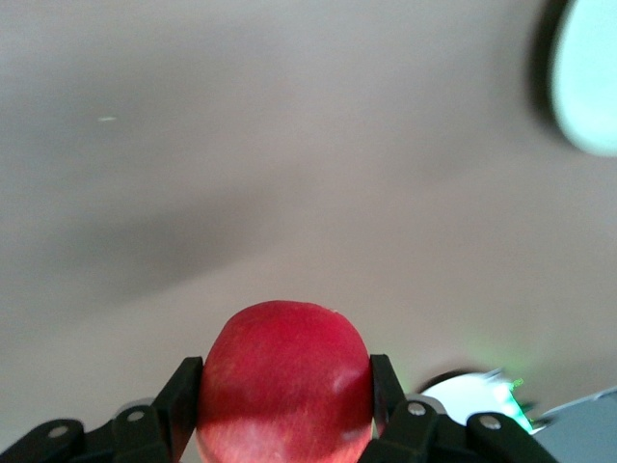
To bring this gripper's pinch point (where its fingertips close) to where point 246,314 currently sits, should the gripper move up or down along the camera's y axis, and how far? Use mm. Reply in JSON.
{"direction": "up", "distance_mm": 27}

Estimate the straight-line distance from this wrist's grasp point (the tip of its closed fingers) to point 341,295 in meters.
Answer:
0.285

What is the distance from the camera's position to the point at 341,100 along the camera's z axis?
0.321 meters

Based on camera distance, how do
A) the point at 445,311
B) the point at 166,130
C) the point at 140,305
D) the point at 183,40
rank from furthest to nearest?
the point at 445,311, the point at 140,305, the point at 166,130, the point at 183,40

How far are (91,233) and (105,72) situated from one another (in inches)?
5.78

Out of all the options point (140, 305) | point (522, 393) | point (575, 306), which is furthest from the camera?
point (522, 393)

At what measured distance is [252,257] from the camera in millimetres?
391

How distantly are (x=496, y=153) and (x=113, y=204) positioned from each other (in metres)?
0.374

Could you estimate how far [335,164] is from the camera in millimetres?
352

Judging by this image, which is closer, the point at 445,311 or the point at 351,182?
the point at 351,182

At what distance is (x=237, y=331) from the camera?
0.473ft

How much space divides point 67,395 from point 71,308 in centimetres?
14.6

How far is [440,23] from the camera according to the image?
30.2 centimetres

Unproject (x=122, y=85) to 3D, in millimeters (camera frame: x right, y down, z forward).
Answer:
(-144, -113, 283)

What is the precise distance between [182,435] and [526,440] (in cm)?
10.6

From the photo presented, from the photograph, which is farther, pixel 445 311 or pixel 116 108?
pixel 445 311

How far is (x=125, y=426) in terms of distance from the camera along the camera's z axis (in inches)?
4.11

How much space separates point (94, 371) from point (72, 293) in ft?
0.399

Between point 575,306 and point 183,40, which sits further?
point 575,306

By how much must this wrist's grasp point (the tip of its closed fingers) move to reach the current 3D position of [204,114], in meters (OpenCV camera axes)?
(-0.076, -0.157, 0.142)

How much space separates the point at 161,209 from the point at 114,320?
0.150 meters

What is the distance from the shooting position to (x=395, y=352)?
0.523m

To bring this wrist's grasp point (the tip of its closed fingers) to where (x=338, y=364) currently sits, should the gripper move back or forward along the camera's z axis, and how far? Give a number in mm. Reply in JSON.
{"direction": "back", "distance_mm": 32}

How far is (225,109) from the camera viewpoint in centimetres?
30.7

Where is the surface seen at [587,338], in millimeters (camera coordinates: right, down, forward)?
(447, 170, 597)

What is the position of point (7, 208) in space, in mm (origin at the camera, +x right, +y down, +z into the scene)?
(-261, -21, 317)

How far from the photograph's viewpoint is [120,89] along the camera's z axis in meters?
0.285
